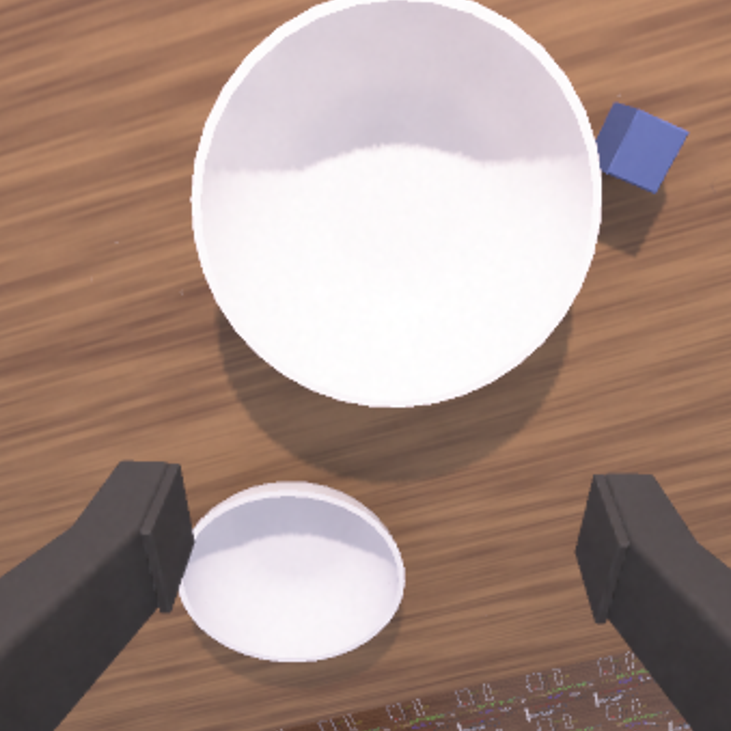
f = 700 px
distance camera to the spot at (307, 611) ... 14.4 inches.
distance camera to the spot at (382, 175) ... 11.0 inches.
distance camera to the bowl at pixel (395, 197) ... 11.2 inches.
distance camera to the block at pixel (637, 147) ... 10.0 inches.
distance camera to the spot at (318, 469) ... 13.5 inches.
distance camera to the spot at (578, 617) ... 15.3 inches.
